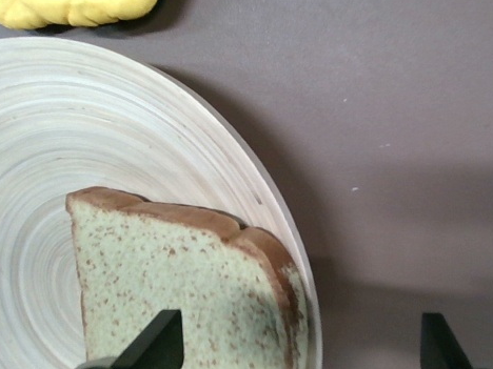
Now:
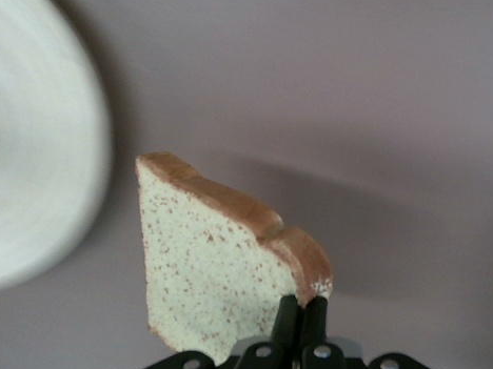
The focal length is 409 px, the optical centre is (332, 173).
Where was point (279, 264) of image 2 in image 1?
moved
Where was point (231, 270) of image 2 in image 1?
moved
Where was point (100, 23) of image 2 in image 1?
[294, 136]
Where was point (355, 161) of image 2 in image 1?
out of view
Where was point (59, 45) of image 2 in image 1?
[245, 184]
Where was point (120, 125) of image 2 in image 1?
[334, 283]
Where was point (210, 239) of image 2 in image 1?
moved
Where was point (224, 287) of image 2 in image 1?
moved
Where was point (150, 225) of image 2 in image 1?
moved
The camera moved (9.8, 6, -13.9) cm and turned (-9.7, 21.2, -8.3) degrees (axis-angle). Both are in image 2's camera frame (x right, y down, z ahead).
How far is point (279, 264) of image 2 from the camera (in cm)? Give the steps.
Match in image 1: it moved, so can't triangulate
Depth by eye ≈ 15.9 cm
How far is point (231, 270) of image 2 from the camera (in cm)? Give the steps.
Match in image 1: it moved, so can't triangulate
Depth by eye ≈ 17.8 cm
